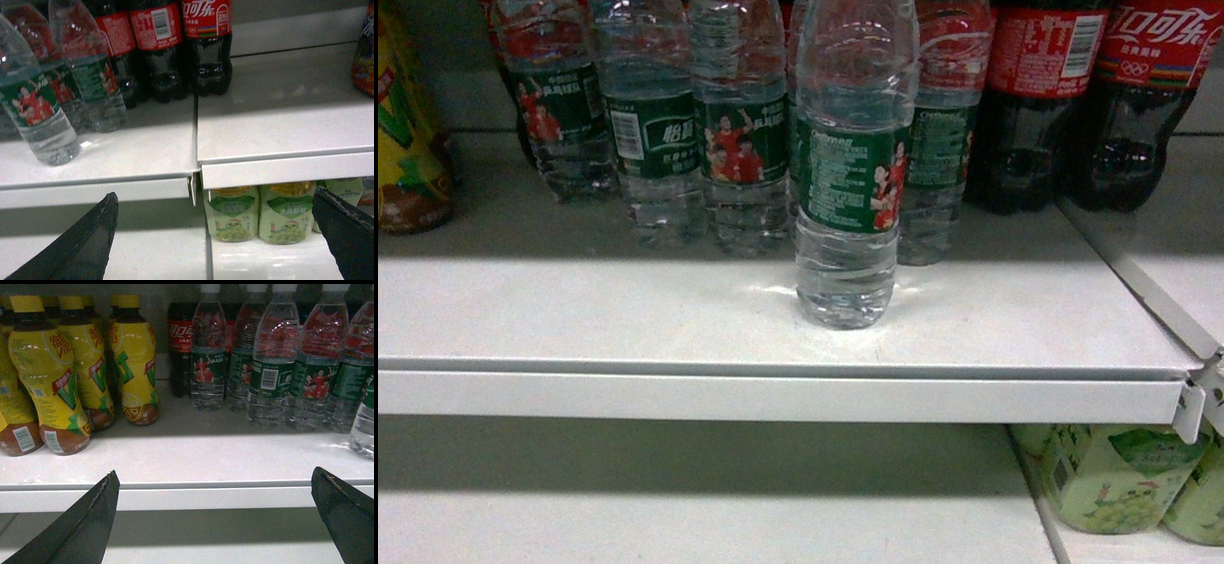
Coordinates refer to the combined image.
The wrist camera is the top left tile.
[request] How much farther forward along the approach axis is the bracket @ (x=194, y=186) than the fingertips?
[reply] roughly 16.6cm
